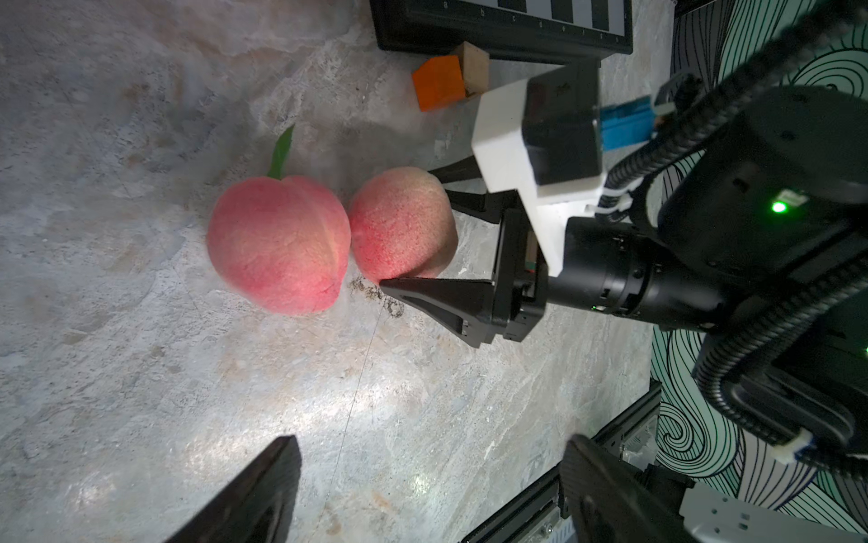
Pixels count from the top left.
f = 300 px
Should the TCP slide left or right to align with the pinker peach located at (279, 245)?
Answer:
Left.
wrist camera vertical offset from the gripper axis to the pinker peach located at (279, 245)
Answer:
3.2 centimeters up.
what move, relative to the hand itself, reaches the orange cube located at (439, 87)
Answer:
0.9 centimeters to the right, 10.5 centimeters up, 22.3 centimeters forward.
